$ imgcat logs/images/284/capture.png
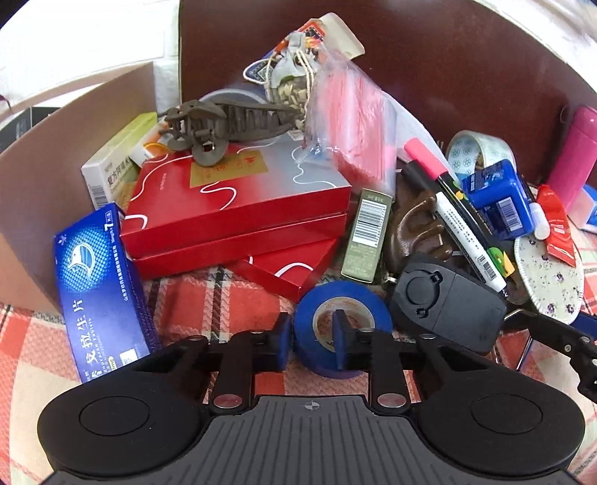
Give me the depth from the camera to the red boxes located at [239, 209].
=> 145 mm
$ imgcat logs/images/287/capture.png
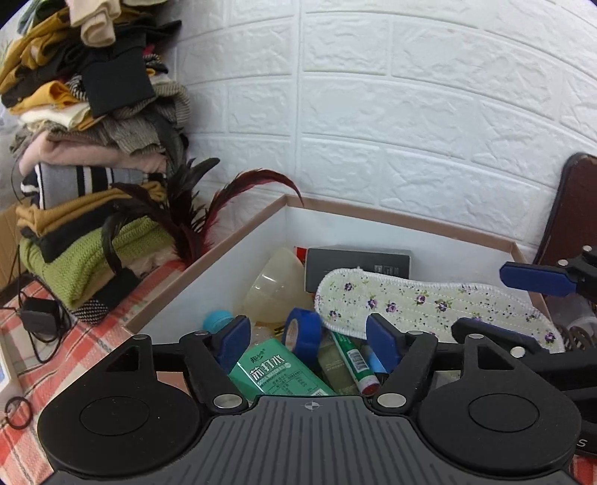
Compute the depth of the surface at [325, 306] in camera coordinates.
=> 252 mm
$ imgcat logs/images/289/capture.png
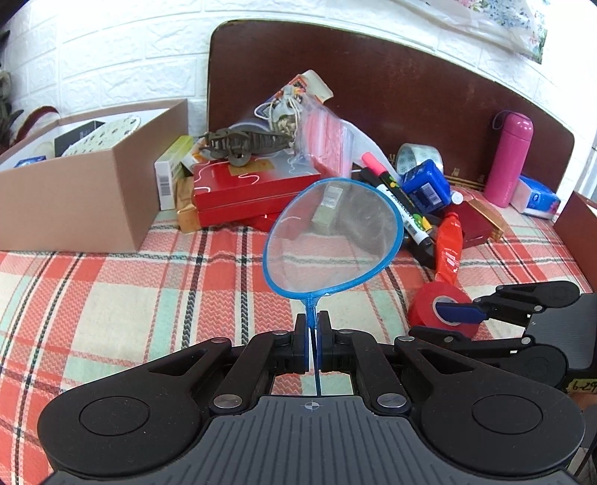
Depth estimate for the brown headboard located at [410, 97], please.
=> 398 mm
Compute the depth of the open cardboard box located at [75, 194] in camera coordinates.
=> 197 mm
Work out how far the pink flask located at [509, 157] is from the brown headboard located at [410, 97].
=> 228 mm
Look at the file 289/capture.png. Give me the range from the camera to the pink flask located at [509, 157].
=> 410 mm
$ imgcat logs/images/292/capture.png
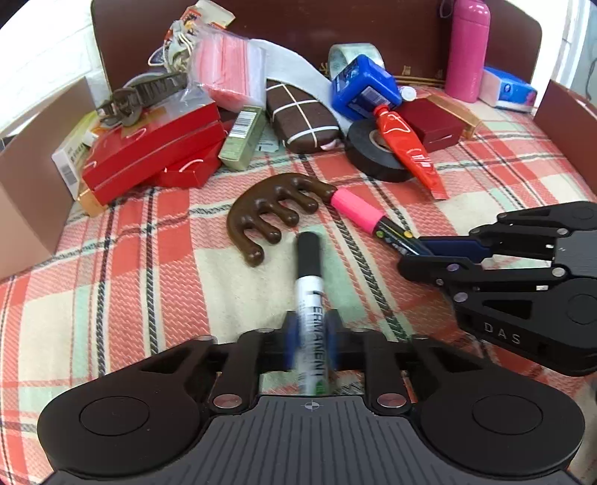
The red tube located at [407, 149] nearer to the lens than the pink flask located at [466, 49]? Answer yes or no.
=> yes
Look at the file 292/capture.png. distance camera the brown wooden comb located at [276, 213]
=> 206 mm
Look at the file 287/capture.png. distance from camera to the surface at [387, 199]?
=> 313 mm
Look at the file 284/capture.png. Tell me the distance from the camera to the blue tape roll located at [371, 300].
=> 166 mm
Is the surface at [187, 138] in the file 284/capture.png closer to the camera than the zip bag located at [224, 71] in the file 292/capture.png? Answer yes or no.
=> yes
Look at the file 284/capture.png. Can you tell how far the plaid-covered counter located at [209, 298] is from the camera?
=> 171 mm
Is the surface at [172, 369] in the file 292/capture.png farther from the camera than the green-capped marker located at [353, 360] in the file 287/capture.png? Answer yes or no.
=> no
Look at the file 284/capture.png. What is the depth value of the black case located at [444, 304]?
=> 154 mm
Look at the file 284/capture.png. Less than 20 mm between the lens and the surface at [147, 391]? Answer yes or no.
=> no
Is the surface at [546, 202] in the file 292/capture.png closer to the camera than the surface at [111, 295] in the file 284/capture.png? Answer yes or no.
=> no
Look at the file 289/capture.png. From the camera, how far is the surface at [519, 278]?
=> 315 mm
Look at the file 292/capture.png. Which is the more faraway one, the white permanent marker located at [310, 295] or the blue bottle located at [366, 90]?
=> the blue bottle
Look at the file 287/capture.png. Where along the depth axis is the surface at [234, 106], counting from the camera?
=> 318 mm
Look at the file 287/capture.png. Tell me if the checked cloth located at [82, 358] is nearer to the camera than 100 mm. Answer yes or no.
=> no
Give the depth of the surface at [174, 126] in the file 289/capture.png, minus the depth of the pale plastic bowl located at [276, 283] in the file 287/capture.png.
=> 60 mm
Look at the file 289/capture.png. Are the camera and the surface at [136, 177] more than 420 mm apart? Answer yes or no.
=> no
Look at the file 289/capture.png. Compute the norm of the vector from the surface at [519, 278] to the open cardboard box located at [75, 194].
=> 552 mm
